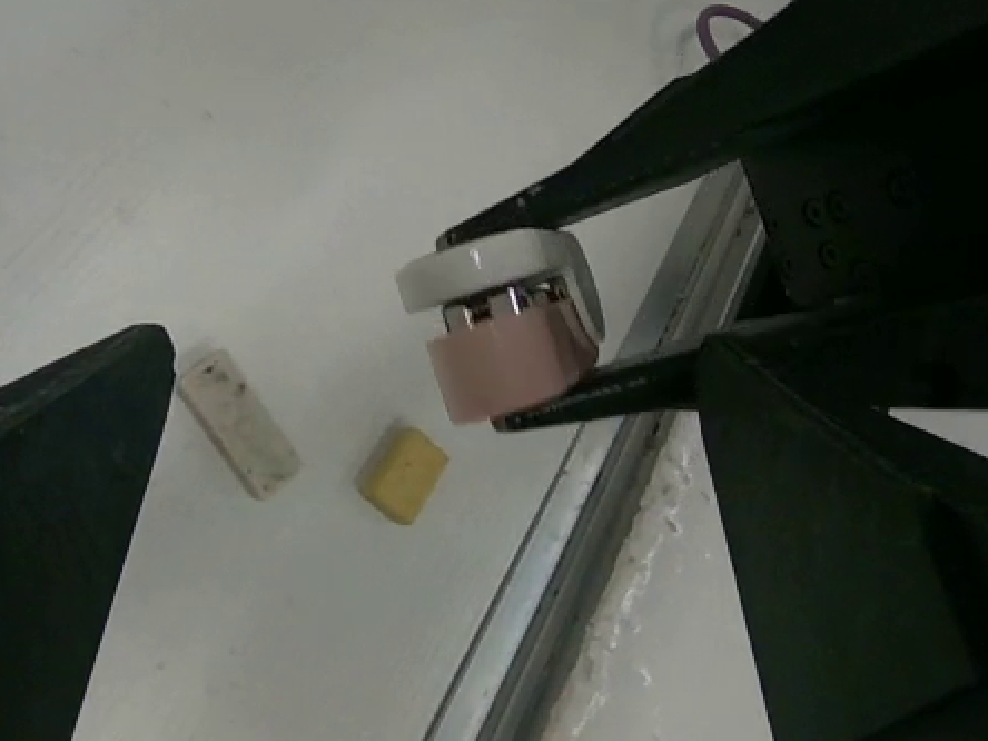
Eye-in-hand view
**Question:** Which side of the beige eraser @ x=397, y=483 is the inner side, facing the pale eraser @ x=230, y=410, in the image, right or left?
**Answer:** left

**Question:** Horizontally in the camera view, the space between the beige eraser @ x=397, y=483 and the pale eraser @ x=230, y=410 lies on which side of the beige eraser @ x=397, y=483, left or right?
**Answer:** left

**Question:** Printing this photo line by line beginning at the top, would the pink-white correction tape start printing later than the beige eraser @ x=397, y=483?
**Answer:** no

